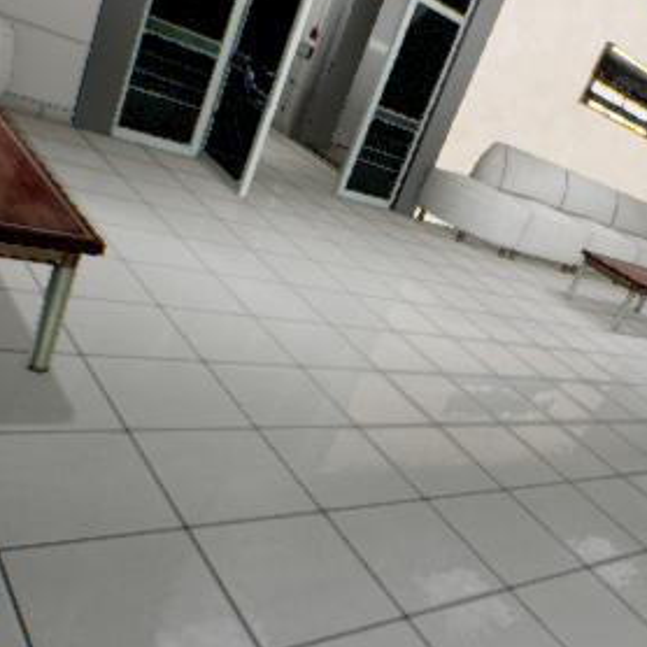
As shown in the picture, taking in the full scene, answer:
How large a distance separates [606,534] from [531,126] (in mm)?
6404

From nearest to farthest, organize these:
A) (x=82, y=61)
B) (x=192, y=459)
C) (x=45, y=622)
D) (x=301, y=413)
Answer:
(x=45, y=622) → (x=192, y=459) → (x=301, y=413) → (x=82, y=61)

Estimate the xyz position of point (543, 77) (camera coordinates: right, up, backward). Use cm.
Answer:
(253, 276, -823)

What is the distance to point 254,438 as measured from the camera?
2.86m

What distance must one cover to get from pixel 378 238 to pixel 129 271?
124 inches

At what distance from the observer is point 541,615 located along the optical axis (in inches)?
95.3

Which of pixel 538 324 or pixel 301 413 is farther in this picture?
pixel 538 324

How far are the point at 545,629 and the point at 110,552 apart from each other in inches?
54.6

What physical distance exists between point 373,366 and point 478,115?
16.4ft

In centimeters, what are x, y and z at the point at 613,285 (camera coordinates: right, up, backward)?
(392, 51, -952)

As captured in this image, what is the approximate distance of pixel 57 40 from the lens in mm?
5816

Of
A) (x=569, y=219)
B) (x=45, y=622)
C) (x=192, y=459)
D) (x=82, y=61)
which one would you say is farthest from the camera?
(x=569, y=219)

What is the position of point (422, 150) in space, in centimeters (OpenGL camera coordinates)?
(110, 181, -784)

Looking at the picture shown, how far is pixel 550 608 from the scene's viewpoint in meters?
2.47

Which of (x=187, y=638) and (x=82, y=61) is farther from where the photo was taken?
(x=82, y=61)

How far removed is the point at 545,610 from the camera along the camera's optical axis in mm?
2453

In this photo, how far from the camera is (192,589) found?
2.04 m

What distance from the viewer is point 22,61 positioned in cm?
578

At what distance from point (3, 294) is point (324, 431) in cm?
139

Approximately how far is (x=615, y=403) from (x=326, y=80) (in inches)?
249

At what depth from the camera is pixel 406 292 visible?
5.43m

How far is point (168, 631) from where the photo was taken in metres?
1.89
